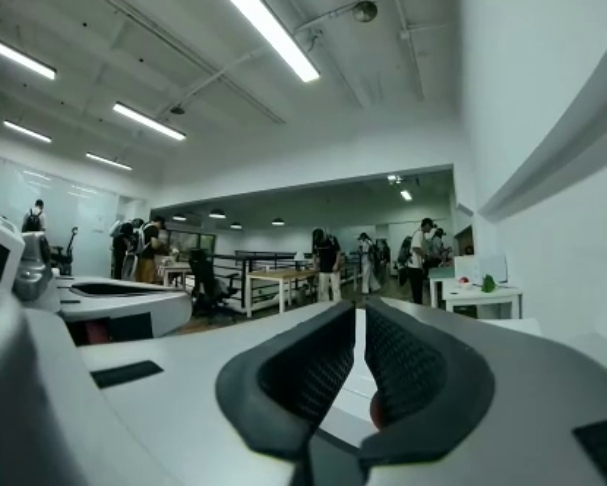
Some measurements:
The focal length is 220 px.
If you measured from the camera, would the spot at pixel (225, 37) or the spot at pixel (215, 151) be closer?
the spot at pixel (225, 37)
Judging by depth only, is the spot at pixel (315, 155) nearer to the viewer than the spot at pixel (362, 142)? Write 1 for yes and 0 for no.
0
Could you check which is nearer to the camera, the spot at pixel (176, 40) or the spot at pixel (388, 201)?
the spot at pixel (176, 40)
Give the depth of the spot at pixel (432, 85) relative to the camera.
1.91 m
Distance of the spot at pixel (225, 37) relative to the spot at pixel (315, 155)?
1.99 m
